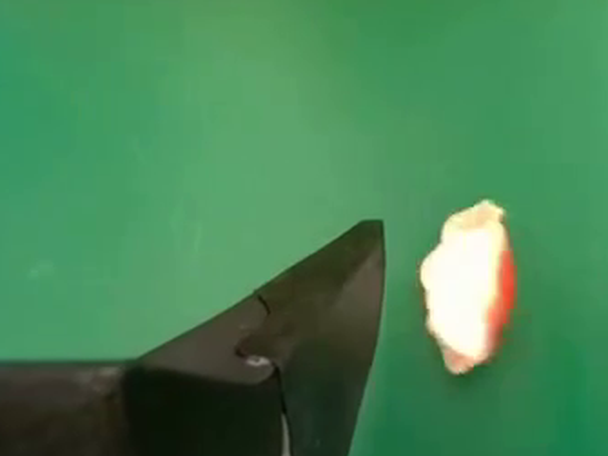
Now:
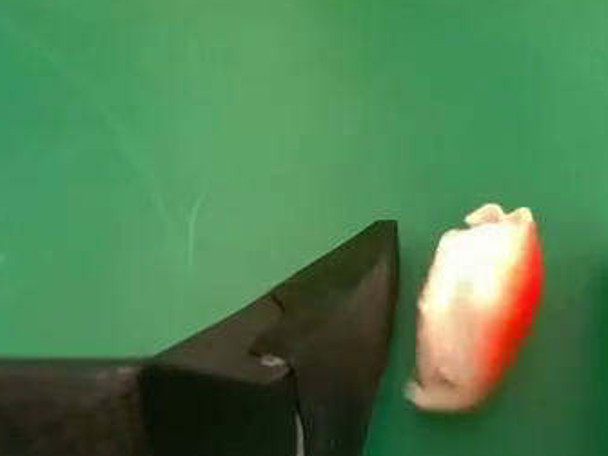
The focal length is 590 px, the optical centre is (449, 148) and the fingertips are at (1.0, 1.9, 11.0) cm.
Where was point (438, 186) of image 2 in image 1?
[420, 190]
